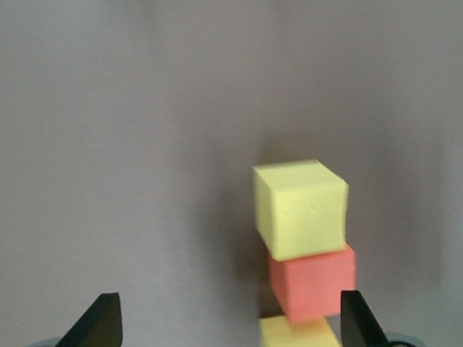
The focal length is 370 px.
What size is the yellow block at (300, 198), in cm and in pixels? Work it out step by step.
True size ≈ 8.3 cm
Endpoints: (297, 161), (307, 255)
Size in the image = √((307 - 297)² + (255 - 161)²) = 95 px
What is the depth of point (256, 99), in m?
0.318
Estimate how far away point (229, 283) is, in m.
0.360
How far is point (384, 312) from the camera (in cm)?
41.9
